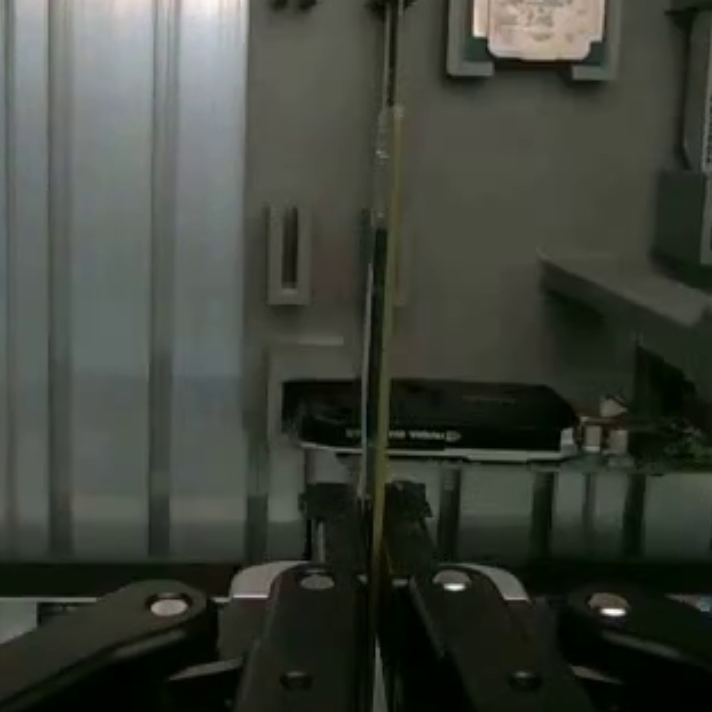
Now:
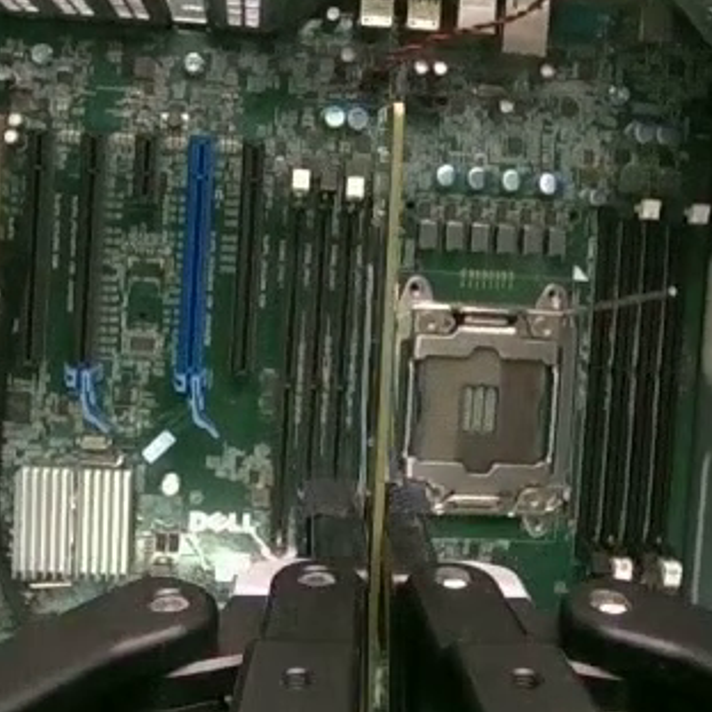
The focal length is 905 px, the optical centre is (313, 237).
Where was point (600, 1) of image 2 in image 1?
hidden
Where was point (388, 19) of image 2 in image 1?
hidden
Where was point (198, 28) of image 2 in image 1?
hidden
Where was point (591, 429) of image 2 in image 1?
out of view
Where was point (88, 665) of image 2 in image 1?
on the gripper
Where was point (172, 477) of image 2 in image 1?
out of view
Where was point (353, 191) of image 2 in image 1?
out of view
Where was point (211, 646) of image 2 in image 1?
on the gripper
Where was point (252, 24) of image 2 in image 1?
hidden
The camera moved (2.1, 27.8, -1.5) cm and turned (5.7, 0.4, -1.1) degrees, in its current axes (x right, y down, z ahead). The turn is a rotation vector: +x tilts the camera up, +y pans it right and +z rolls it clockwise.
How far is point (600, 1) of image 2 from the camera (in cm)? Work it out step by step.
Same point in image 1: hidden, so can't triangulate
Depth ≈ 34.2 cm
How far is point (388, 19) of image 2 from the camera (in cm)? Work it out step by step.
Same point in image 1: hidden, so can't triangulate
Depth ≈ 34.0 cm
